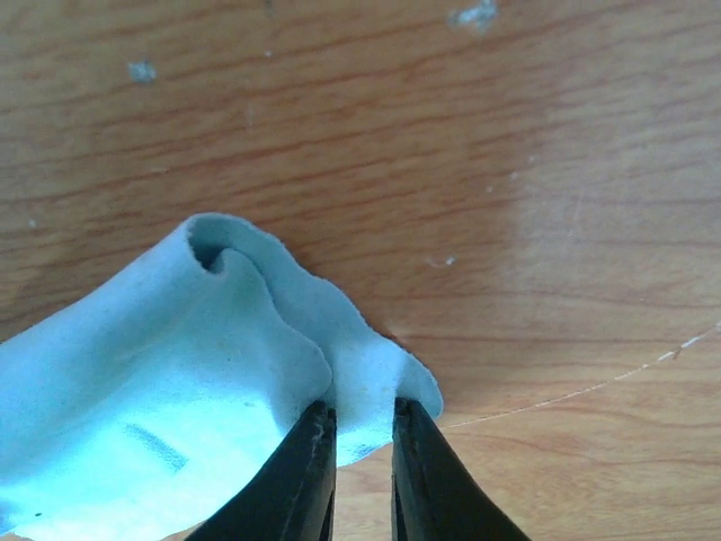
Query: In this image, is the cloth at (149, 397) less than 9cm from the tips of the fingers? Answer yes or no.
Result: yes
